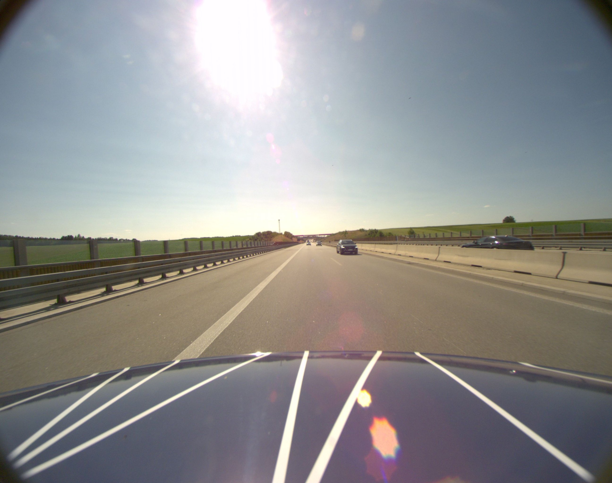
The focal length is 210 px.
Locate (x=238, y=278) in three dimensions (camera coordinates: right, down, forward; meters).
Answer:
(-3.31, 1.64, 10.29)

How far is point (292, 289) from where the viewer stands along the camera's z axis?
24.5 feet

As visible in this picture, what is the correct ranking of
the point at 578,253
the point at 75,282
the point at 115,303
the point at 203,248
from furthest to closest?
1. the point at 203,248
2. the point at 578,253
3. the point at 75,282
4. the point at 115,303

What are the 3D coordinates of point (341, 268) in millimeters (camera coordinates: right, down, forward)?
(2132, 1501, 13428)

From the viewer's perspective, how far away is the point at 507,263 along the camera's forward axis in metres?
8.17

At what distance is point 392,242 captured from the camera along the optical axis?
57.7 meters

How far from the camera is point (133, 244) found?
9.74 metres

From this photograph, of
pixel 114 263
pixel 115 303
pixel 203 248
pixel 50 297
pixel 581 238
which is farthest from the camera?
pixel 581 238

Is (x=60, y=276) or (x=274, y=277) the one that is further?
(x=274, y=277)

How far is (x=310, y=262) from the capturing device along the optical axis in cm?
1704

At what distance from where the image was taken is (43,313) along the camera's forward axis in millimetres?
5345

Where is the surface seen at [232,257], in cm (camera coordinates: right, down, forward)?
(-619, 110, 1790)

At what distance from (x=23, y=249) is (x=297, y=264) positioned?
38.4 feet

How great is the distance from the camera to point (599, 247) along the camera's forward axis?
961 centimetres

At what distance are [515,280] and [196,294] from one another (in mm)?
11108

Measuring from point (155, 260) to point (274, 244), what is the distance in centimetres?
3768

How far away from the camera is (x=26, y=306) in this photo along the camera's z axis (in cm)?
477

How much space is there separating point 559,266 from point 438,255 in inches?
237

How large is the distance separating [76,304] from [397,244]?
178ft

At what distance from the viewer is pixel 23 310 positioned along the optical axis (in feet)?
18.4

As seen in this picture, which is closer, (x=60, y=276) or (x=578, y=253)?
(x=60, y=276)

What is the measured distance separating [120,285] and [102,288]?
0.60m

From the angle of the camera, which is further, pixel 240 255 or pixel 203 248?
pixel 240 255
